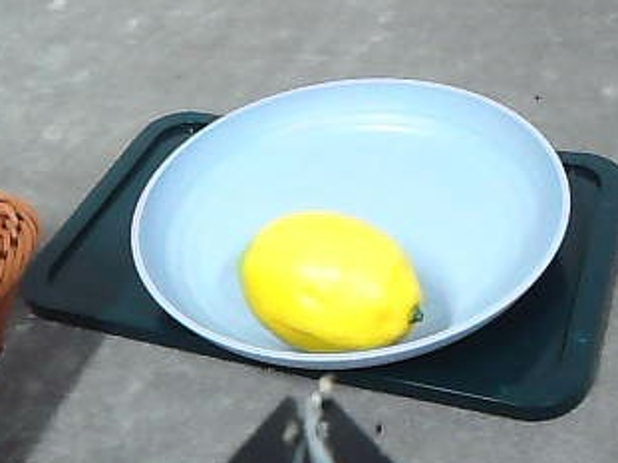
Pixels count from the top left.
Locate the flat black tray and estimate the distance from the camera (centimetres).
x=561, y=320, 37 centimeters
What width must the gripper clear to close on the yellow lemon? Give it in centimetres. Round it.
Looks like 7 centimeters.
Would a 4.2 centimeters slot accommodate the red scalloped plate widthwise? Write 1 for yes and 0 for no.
This image doesn't seem to have a red scalloped plate in it.
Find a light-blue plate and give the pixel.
x=432, y=161
